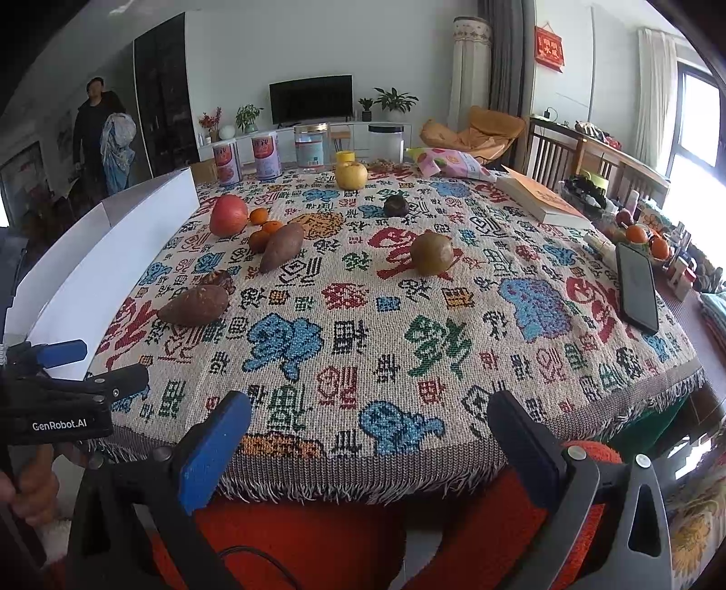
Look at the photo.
- Which lies at the greater depth: the book seen at (544, 202) or the round fruit seen at (432, 253)?
- the book
- Let me know the depth of point (251, 311). Round it.
- 27 cm
- What is the Euclidean distance between the round fruit seen at (432, 253) and the book seen at (544, 202)? Round it.
- 33 cm
